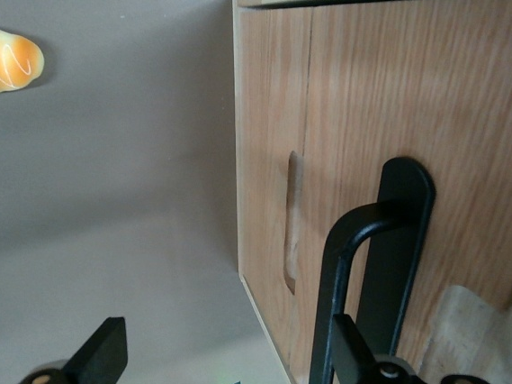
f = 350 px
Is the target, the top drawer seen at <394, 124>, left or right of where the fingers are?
right
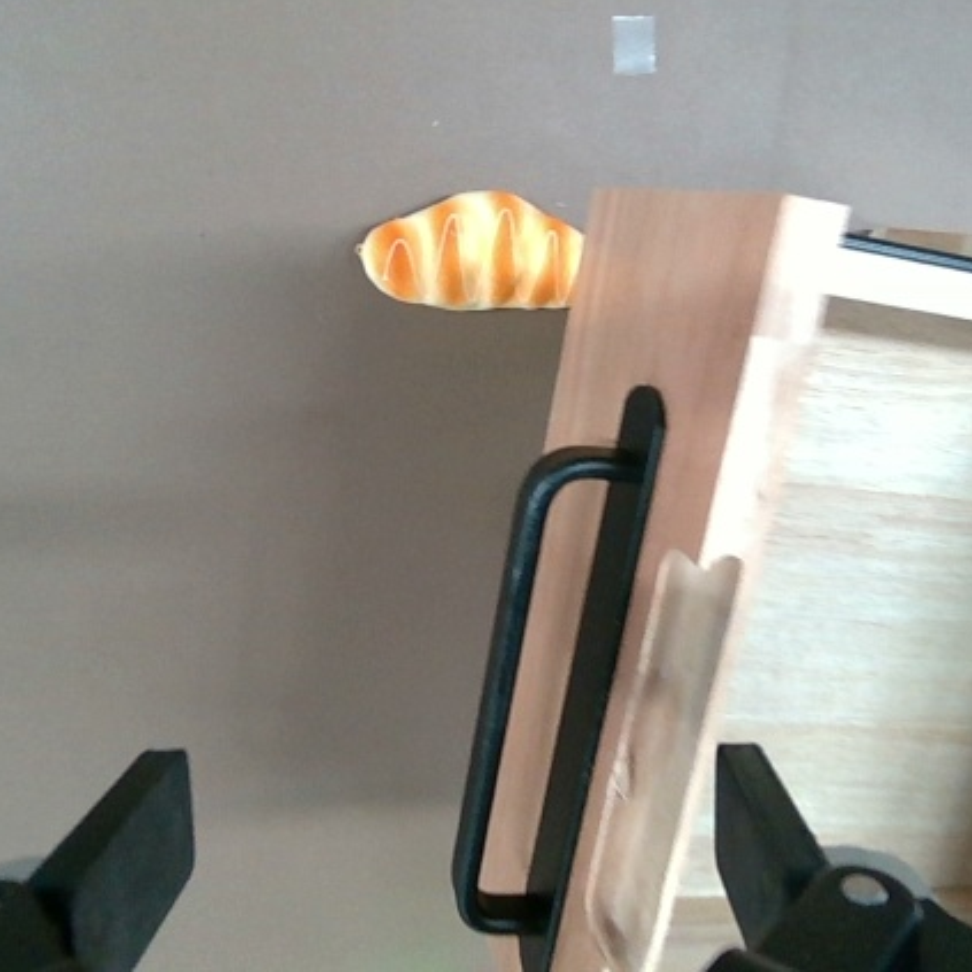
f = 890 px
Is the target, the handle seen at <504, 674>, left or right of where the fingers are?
right
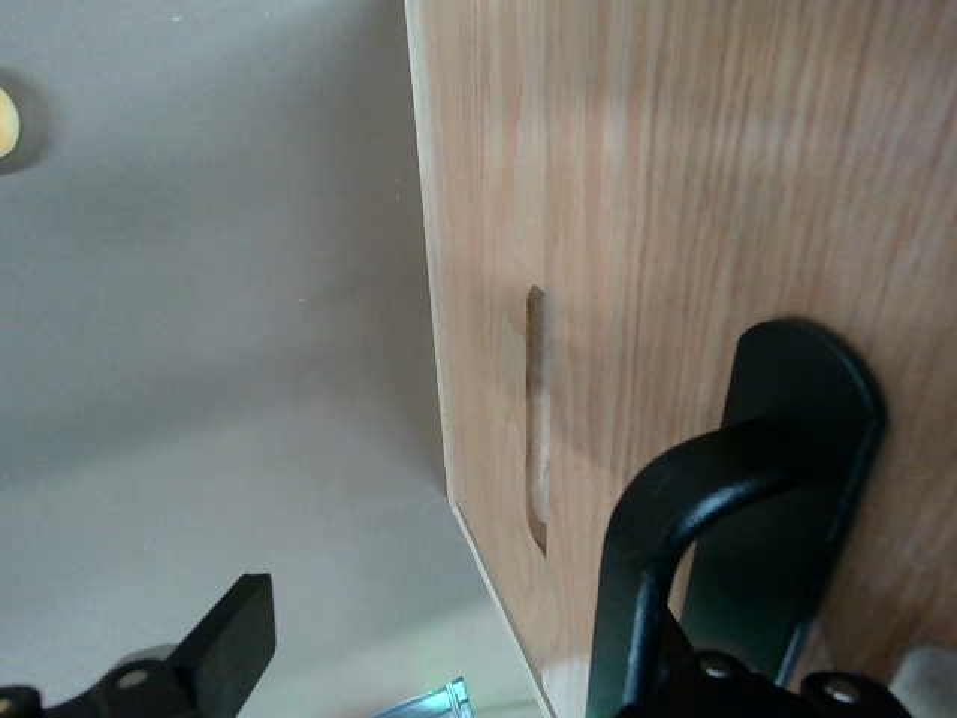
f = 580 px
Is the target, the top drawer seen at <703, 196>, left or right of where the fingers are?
right
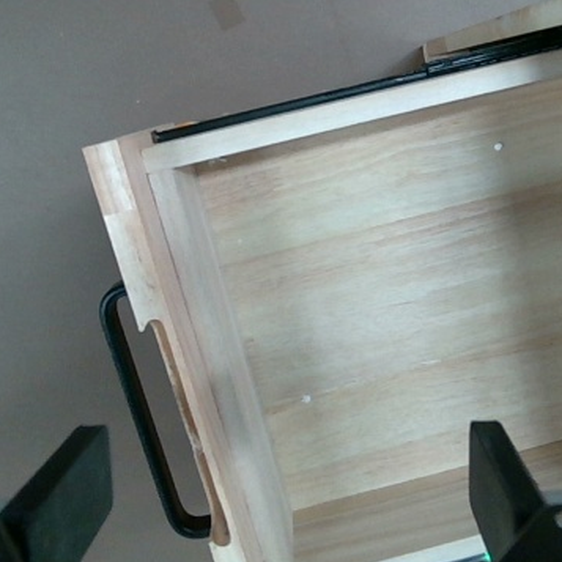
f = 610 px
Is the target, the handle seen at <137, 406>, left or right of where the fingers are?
left
